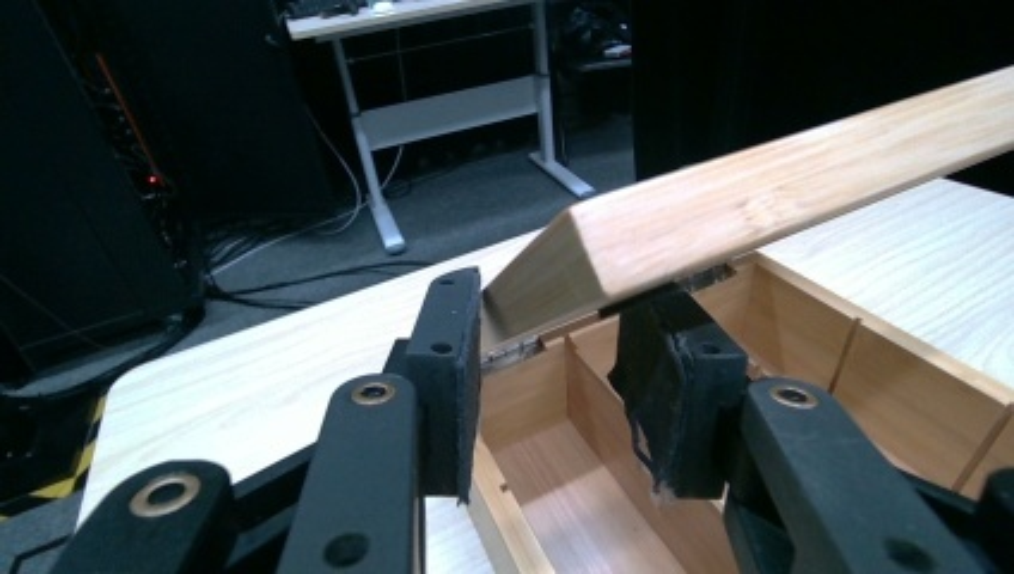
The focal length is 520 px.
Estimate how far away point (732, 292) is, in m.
0.325
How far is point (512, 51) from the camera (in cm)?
208.7
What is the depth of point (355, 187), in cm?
218.7
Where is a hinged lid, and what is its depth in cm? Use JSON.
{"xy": [764, 199], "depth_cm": 7.6}
